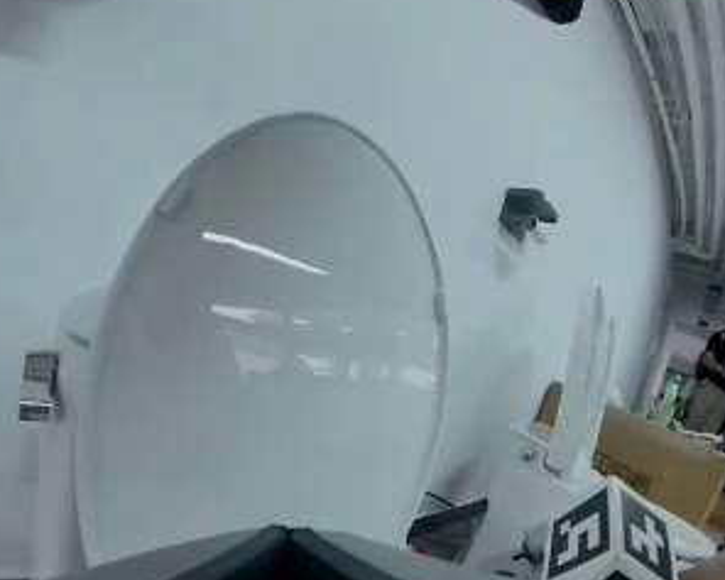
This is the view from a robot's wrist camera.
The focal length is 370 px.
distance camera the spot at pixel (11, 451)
The camera is 331 mm from the spot at pixel (11, 451).

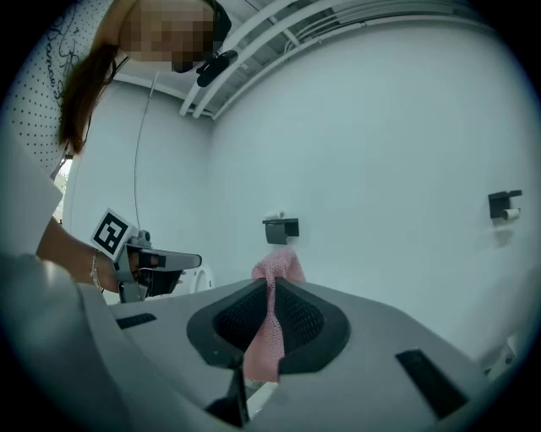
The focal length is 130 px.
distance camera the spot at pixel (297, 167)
The camera is 717 mm from the spot at pixel (297, 167).

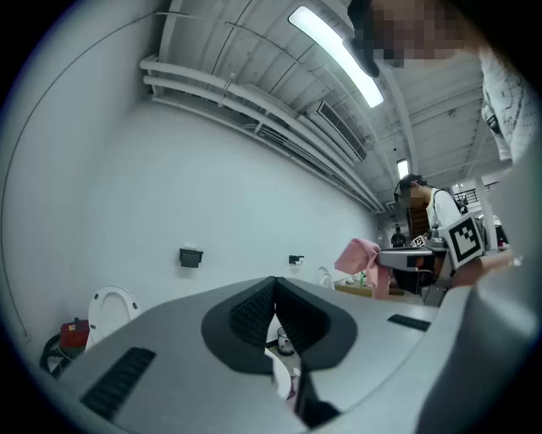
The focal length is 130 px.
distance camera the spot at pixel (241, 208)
The camera is 1310 mm from the spot at pixel (241, 208).

